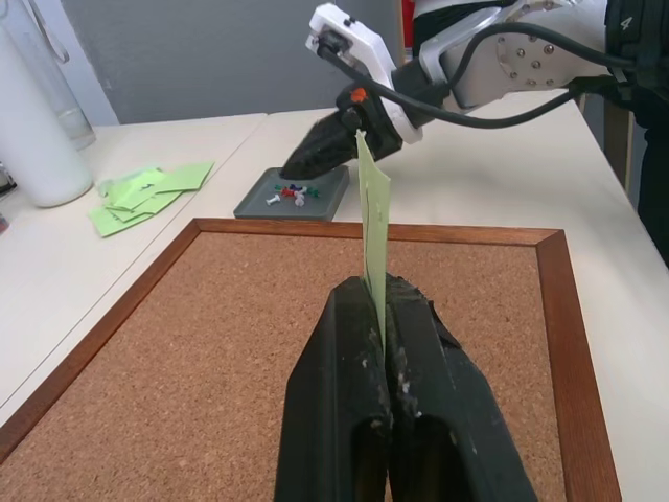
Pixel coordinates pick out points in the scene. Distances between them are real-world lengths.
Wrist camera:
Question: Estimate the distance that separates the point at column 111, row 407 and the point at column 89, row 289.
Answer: 15.0 cm

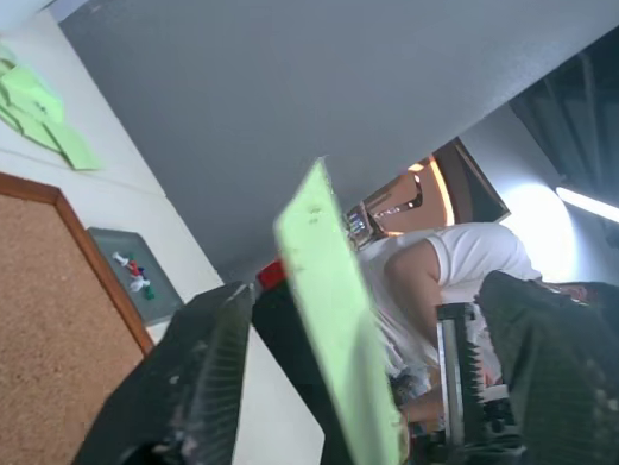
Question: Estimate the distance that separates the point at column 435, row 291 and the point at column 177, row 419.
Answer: 89.3 cm

